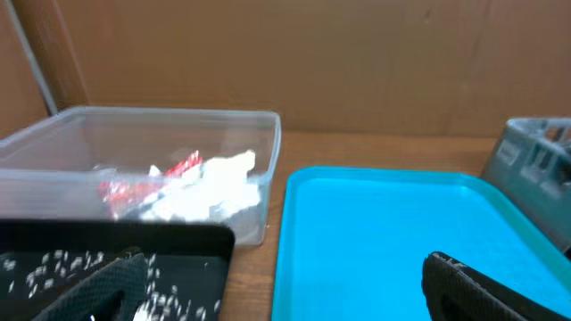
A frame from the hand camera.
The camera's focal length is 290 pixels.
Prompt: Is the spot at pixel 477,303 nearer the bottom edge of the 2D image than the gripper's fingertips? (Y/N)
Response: Y.

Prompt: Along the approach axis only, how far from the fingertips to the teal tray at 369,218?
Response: The teal tray at 369,218 is 9.2in ahead.

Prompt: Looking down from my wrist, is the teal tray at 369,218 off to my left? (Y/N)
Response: N

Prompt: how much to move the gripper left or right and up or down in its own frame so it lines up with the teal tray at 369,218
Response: It's 4.2in to the right and 6.2in down.

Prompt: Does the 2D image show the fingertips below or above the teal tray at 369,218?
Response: The fingertips appear below the teal tray at 369,218 in the 2D image.

